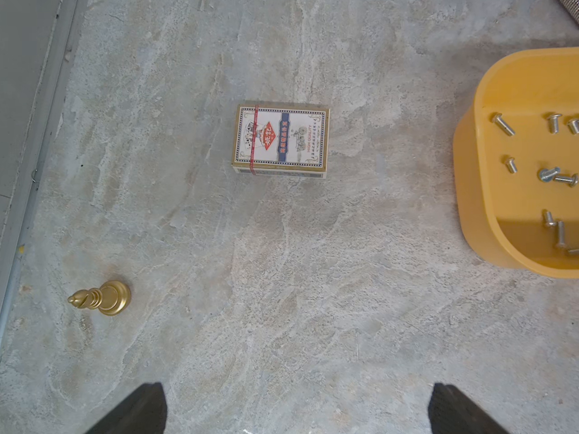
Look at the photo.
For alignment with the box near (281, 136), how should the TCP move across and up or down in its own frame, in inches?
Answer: 0.6 inches left; 1.2 inches up.
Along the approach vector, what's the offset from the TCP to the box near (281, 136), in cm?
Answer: ~21.8 centimeters.
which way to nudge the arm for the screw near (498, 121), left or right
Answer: Right.
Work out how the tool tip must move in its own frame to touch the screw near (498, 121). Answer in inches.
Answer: 7.3 inches right; 1.6 inches up; 9.0 inches forward.
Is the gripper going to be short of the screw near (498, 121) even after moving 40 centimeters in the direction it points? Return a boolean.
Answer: False
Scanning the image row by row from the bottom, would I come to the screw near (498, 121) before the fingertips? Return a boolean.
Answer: False.
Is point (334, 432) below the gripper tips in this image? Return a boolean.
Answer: True.
